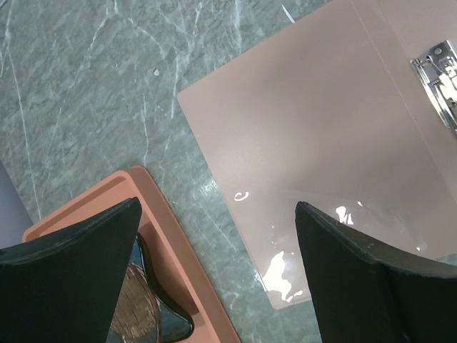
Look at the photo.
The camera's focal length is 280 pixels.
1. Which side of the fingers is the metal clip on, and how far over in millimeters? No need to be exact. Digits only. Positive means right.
221
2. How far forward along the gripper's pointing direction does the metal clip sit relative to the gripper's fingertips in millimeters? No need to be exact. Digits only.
191
